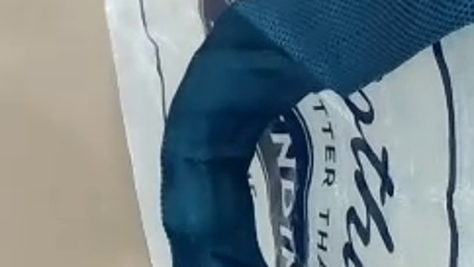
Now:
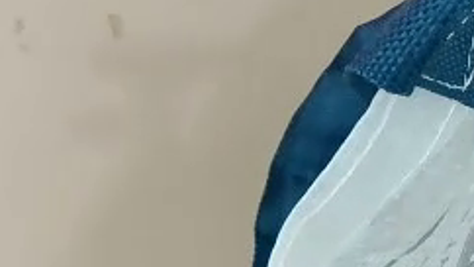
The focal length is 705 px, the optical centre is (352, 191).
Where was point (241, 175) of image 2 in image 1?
out of view
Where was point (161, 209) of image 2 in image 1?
out of view
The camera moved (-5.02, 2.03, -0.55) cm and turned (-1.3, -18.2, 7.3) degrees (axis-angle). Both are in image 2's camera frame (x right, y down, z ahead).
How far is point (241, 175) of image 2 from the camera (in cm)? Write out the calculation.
Match in image 1: out of view, so can't triangulate
Depth ≈ 38.5 cm
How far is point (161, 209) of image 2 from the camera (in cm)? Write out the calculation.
Match in image 1: out of view, so can't triangulate
Depth ≈ 38.6 cm
